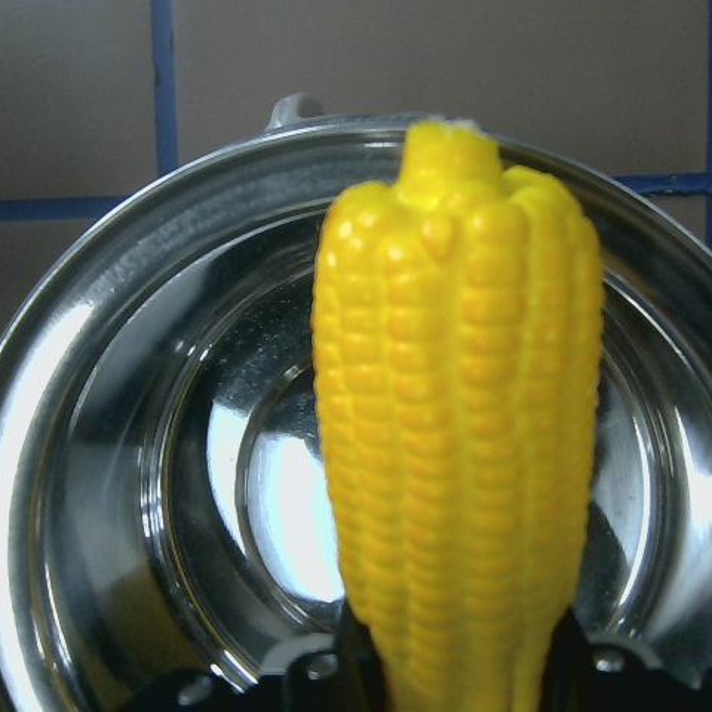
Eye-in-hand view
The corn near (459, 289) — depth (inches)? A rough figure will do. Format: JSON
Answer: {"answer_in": 4}
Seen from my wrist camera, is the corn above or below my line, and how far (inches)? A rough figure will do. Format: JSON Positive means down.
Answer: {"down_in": -3}
